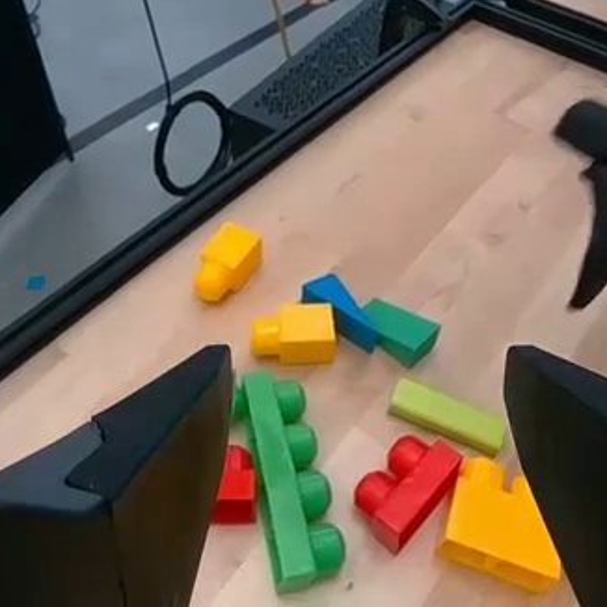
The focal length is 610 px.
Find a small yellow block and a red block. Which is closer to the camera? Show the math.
Small yellow block: at (295, 336), depth ≈ 41.1 cm
Red block: at (397, 496), depth ≈ 34.6 cm
Compare the depths: 34.6 < 41.1
Closer to the camera: red block
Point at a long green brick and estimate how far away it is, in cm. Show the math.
Position in the image: (427, 408)
Edges: (394, 394), (503, 438)
Span in the image = √((503 - 394)² + (438 - 394)²) = 118 px
True span ≈ 7.5 cm
Distance from the camera = focal length × true span / span in the image = 610 × 7.5 / 118 = 38.8 cm
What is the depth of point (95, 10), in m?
2.285
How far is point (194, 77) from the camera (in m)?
2.039
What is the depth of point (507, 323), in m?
0.462
